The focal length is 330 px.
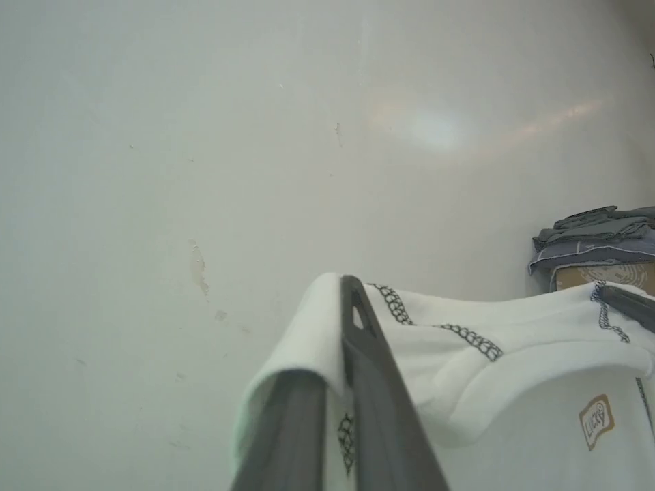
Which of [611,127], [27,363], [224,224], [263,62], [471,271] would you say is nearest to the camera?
[27,363]

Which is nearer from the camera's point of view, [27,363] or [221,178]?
[27,363]

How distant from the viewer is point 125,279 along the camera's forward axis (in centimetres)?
47.1

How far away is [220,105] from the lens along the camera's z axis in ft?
1.914

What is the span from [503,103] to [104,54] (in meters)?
1.041

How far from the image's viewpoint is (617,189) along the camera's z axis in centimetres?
144.6

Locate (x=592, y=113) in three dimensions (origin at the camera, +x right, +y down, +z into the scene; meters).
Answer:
(1.190, -0.598, 1.406)

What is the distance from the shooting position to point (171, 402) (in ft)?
1.549

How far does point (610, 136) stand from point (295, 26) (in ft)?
5.370

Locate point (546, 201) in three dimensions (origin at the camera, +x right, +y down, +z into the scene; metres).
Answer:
(0.751, -0.153, 1.089)

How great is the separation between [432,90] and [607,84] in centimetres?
139.0

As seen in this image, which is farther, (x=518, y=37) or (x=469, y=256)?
(x=518, y=37)

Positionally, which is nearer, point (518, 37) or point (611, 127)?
point (518, 37)

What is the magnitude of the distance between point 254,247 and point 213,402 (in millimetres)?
246

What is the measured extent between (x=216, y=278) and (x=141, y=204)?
0.149 meters

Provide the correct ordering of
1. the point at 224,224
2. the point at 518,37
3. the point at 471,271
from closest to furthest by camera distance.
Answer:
the point at 224,224
the point at 471,271
the point at 518,37

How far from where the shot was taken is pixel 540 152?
111.0 centimetres

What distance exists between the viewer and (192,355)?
495mm

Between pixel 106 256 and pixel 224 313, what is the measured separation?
17.6cm

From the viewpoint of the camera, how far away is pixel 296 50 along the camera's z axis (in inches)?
26.58

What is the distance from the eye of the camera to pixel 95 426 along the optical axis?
42.6cm

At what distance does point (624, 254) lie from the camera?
837 mm

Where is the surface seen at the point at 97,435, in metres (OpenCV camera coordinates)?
(-0.296, 0.244, 0.425)
